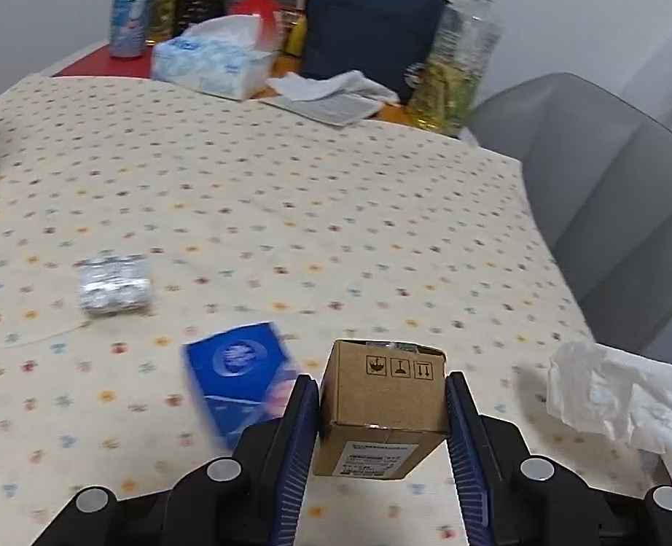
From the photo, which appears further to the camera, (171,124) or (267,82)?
(267,82)

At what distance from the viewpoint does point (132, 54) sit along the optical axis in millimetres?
590

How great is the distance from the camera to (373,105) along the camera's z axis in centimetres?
61.8

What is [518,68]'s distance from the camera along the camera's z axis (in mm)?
935

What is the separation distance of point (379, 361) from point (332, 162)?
0.363 meters

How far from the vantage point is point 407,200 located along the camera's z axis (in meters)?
0.433

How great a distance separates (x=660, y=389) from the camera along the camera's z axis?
6.89 inches

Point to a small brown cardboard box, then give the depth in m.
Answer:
[384, 407], 0.111 m

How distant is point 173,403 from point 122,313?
70 mm

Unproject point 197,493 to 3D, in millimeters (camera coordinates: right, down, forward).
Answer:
(-25, 38, 69)

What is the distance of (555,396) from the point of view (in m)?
0.229

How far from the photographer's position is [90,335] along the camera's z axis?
9.04 inches

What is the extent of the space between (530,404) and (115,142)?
427 millimetres

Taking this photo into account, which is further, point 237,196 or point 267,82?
point 267,82

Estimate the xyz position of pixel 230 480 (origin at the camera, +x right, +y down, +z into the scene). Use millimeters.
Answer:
(-20, 37, 73)

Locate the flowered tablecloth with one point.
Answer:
(269, 215)

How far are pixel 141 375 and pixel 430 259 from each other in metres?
0.242

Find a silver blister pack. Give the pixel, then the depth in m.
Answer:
(116,283), 0.234 m

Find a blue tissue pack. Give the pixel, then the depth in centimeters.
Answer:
(242, 385), 20.8 centimeters

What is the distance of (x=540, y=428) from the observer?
0.253 metres

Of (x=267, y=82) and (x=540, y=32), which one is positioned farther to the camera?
(x=540, y=32)
